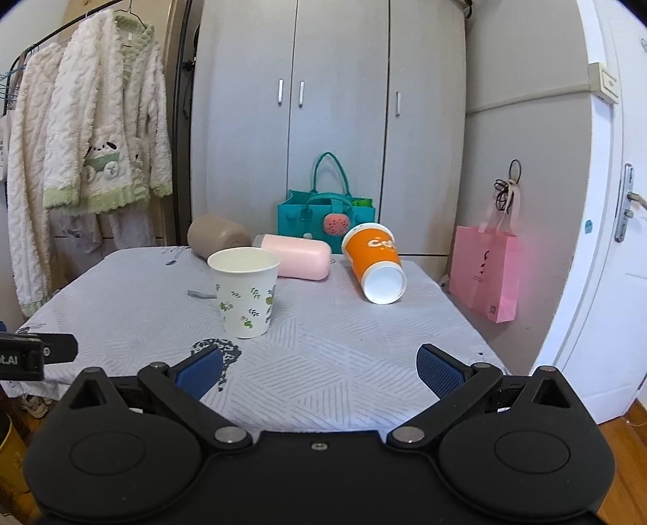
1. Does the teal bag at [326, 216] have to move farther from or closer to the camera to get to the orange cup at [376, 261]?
closer
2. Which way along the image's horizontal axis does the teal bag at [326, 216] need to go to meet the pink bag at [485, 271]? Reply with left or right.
right
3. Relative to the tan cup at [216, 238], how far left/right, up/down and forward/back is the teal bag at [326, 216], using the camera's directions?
0.176 m to the right, 0.122 m up, 0.429 m forward
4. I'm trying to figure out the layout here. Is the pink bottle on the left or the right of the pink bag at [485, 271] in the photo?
left
